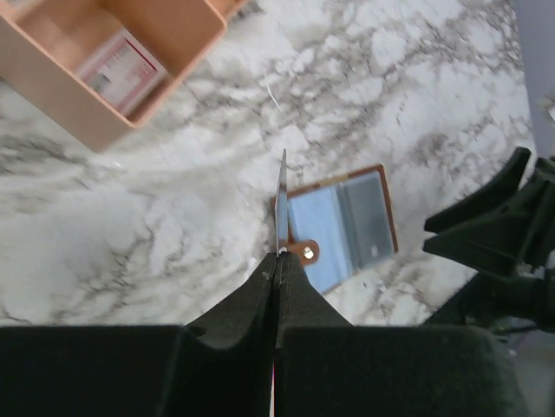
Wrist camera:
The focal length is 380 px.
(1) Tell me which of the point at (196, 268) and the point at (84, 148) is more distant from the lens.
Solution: the point at (196, 268)
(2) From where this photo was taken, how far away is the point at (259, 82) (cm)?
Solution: 33.0 cm
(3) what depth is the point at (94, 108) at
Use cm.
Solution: 18.7 cm
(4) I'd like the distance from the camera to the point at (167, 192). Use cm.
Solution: 28.1 cm
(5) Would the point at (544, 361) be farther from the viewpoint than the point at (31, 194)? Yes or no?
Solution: yes
